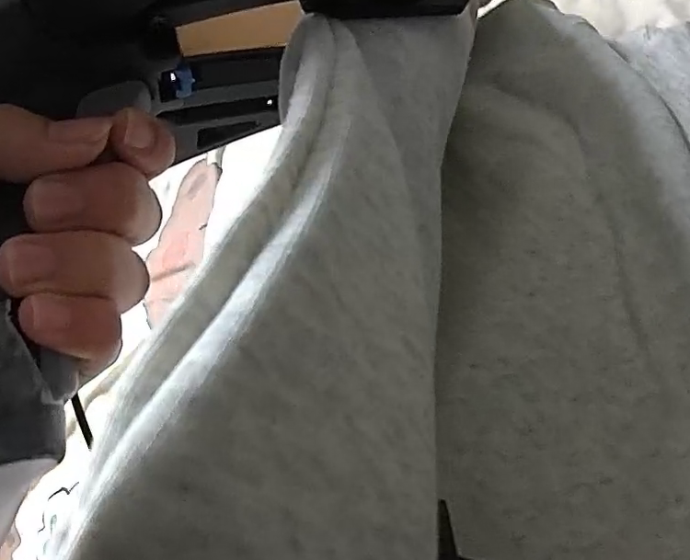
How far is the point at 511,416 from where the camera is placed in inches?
6.55

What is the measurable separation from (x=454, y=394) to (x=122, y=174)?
0.12 metres

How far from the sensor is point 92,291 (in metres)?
0.14

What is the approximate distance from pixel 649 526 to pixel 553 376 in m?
0.06

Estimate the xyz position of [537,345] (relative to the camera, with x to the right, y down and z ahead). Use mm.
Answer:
(62, 20, 175)

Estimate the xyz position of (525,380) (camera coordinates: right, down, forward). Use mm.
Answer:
(57, 31, 170)

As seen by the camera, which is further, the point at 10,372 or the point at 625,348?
the point at 625,348

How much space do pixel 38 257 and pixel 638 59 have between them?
252 mm

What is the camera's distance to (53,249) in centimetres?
13.1

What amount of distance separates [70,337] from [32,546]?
0.35m

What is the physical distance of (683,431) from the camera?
140 mm

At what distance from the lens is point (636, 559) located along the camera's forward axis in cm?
12.8

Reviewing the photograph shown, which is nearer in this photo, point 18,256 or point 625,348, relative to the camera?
point 18,256

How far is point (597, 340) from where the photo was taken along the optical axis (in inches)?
6.60

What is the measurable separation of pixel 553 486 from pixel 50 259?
0.15m

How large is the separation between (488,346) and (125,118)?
5.16 inches

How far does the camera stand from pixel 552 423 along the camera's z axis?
0.16m

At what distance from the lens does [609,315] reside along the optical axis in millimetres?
170

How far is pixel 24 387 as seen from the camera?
0.12m

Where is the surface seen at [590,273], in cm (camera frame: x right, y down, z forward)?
(8.3, -0.4, 18.0)

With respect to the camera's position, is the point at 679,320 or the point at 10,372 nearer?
the point at 10,372
